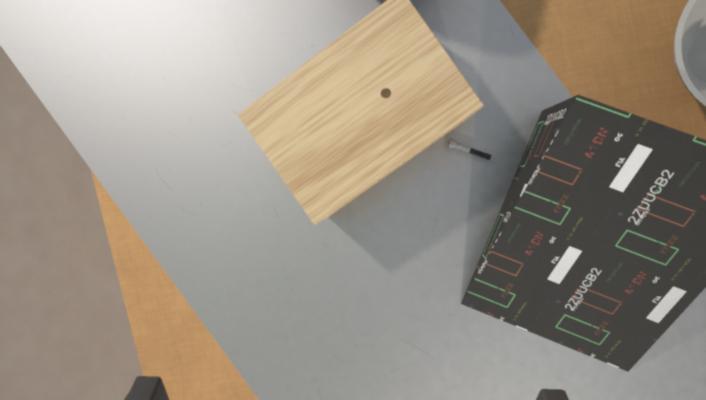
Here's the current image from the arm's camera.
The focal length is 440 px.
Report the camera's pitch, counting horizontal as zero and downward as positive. ~83°
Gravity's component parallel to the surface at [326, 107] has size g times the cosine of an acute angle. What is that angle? ~90°
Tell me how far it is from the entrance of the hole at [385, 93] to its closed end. ~0.2 inches
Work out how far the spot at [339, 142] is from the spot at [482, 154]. ~3.7 inches
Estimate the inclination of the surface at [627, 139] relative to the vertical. ~67°
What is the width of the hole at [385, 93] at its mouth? ~0.2 inches
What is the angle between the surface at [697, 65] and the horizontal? ~0°
